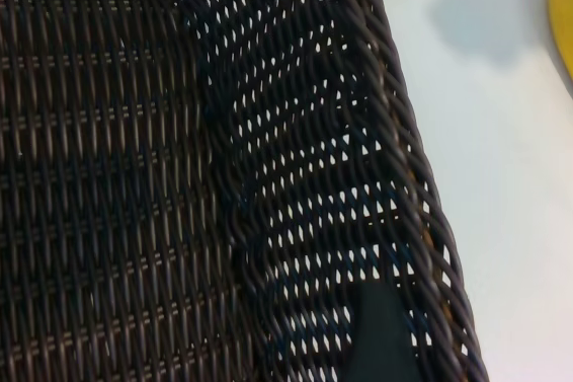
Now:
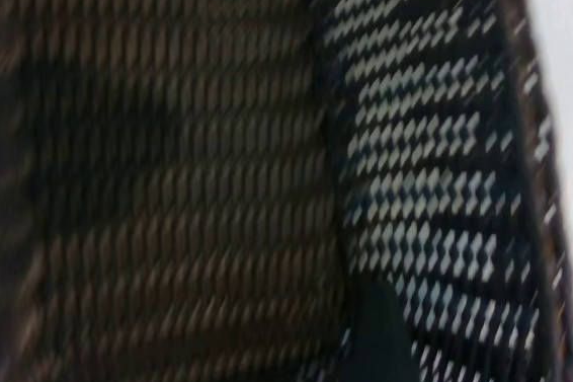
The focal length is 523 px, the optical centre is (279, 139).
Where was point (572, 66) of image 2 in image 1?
[507, 114]
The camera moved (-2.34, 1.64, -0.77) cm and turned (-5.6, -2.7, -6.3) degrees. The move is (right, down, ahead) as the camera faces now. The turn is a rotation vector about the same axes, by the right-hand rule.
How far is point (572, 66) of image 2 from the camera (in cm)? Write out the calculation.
Match in image 1: (507, 114)
Lens distortion: small
With the camera's turn undone = (507, 114) rotated by (5.6, 2.7, 6.3) degrees = (543, 89)
Shift in x = 543 - 572 = -29 px
Pixels from centre = 543 - 279 = 264 px
Depth = (focal length * move right - pixels from centre * move ahead) / shift = (523 * (-2.34) - 264 * (-0.77)) / (-29) = (-1223.82 - (-203.28)) / (-29) = -1020.54 / (-29) = 35.2 cm
